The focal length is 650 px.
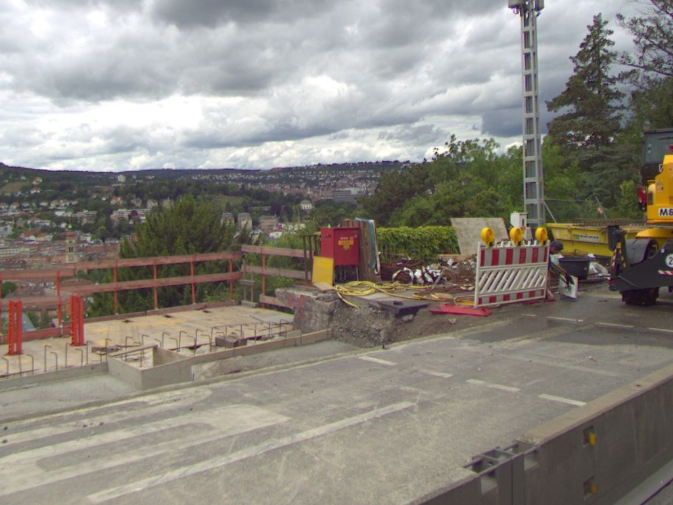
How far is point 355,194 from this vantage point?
66.2 m

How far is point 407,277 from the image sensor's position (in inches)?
503

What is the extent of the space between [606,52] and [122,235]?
28154 mm

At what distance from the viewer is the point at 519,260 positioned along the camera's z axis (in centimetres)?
1106

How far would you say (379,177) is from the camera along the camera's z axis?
69.4m

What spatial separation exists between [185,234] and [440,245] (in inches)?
319

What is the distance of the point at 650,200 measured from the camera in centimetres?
1116

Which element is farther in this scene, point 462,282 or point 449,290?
point 462,282

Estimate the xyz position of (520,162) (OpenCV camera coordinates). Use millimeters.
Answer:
(6157, -2948, 22638)

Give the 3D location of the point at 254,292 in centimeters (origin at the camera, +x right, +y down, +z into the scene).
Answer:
(-187, 86, 1472)

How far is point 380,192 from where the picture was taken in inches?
2495

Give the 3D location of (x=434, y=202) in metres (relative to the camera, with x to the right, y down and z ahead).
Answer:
(2.83, -1.41, 19.42)

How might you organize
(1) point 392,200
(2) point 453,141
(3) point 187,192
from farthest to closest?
(1) point 392,200 > (2) point 453,141 > (3) point 187,192

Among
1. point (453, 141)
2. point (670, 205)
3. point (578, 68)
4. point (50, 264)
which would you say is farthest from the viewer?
point (453, 141)

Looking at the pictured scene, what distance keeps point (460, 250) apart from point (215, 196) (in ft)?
27.7

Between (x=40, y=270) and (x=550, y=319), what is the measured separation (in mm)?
8024

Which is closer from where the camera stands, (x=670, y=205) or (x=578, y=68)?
(x=670, y=205)

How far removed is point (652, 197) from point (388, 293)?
4.43 meters

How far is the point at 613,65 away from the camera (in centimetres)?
3711

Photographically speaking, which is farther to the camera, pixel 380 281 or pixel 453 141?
pixel 453 141

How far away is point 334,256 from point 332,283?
0.53 metres

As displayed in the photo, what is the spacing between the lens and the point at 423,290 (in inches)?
457

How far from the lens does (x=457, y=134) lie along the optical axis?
54.9 m
